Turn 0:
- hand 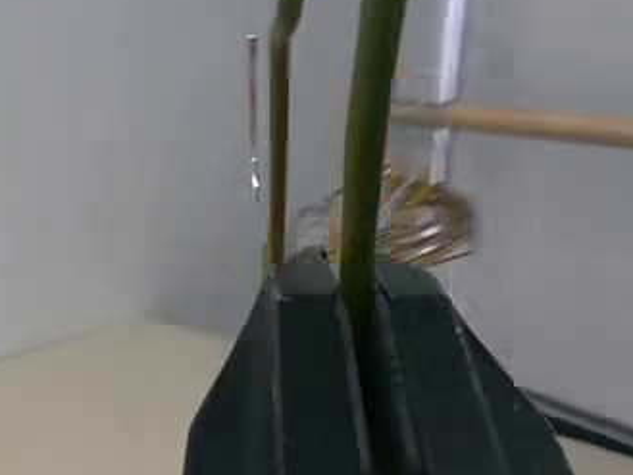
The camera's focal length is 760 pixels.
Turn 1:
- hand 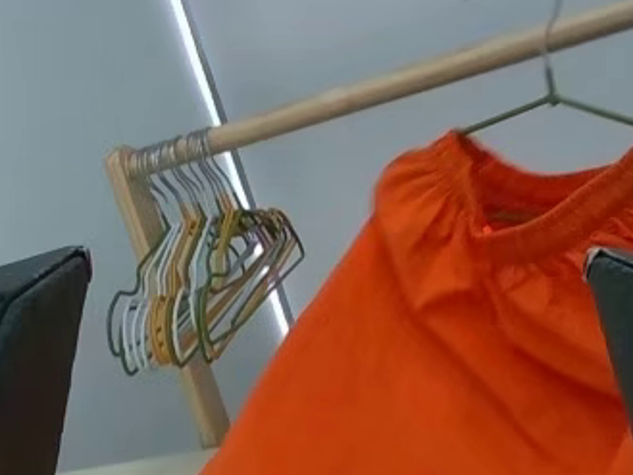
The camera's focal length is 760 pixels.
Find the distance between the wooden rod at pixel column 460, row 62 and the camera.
Its depth is about 0.680 m.
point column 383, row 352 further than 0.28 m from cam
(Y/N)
Y
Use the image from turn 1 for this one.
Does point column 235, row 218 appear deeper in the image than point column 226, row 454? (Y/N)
Y
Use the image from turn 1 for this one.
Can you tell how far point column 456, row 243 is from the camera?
Maybe 0.447 m.
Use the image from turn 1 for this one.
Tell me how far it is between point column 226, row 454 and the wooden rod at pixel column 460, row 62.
roughly 0.403 m
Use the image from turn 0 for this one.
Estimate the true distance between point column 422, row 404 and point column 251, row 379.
My estimate is 0.016 m.
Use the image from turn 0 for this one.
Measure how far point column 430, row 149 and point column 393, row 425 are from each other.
Roughly 0.781 m in a straight line.
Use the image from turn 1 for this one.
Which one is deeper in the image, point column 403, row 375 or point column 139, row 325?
Looks like point column 139, row 325.
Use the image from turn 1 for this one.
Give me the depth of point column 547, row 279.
The depth is 0.433 m.
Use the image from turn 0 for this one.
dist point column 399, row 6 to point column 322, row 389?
Somewhere around 0.035 m.
